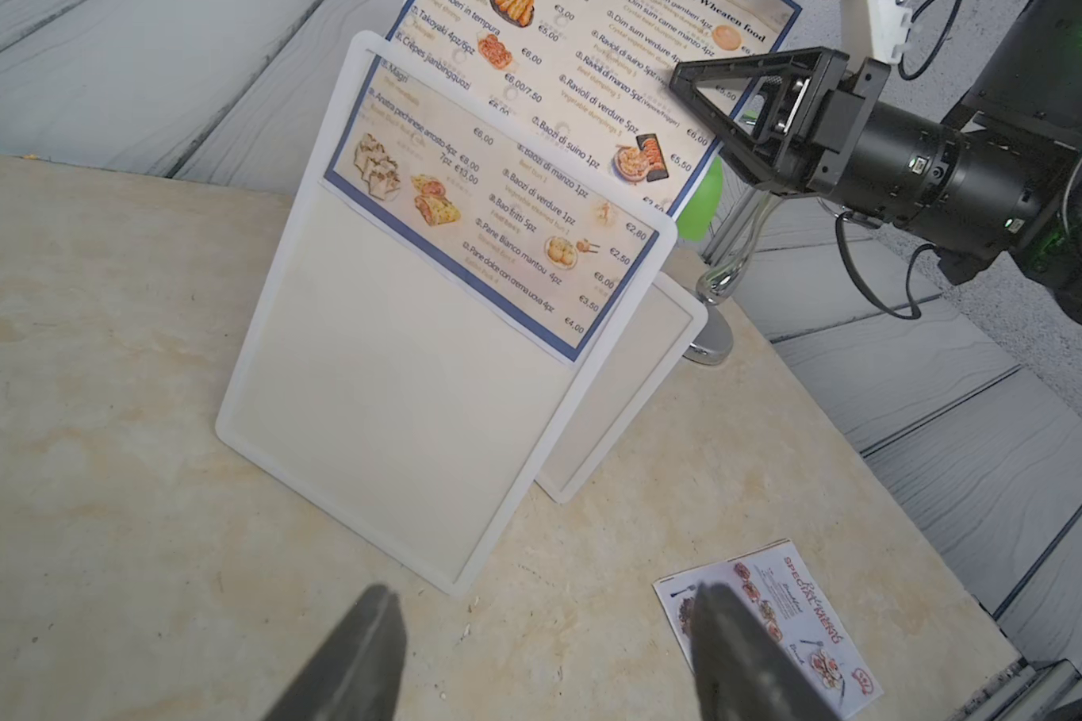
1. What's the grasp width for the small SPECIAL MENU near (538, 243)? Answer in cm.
Approximately 8.6 cm.
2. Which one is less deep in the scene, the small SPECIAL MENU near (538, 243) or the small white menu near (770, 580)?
the small SPECIAL MENU
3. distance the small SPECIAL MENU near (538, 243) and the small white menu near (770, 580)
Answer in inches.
approx 17.0 in
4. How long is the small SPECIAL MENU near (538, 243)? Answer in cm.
About 19.2 cm, I think.
